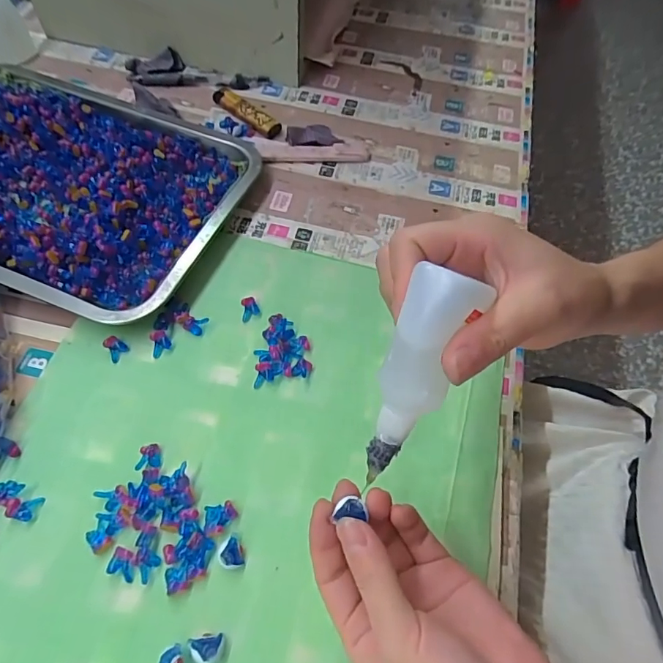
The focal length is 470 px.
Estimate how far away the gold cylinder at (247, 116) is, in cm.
46.5
